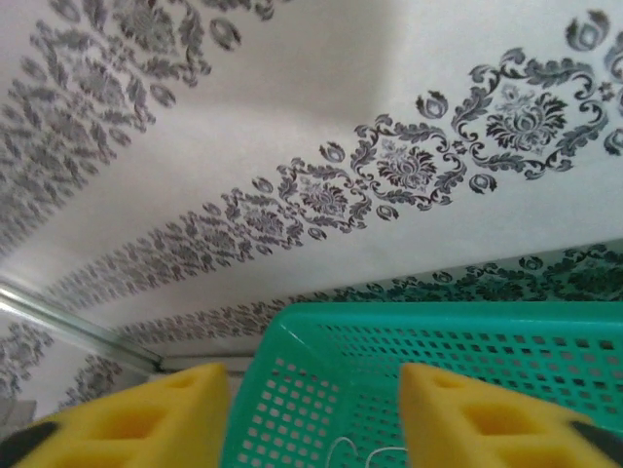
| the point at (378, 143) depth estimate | 19.8 cm |
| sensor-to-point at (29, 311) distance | 63.3 cm |
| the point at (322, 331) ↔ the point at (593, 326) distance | 21.1 cm |
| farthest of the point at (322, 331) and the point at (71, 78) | the point at (322, 331) |
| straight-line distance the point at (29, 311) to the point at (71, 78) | 57.5 cm |
